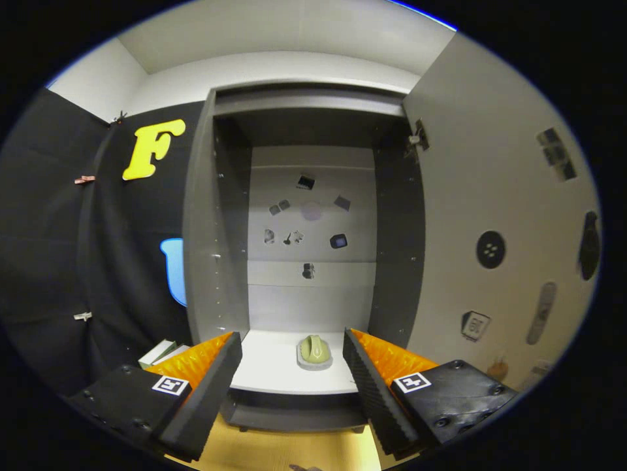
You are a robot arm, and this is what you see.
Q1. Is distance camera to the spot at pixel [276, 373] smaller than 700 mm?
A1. yes

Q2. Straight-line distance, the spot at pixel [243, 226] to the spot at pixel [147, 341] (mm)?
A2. about 675 mm

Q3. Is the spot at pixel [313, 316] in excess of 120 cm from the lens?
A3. no

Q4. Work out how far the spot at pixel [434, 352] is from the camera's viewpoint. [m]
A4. about 0.223 m

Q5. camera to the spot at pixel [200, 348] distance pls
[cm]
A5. about 10.5 cm

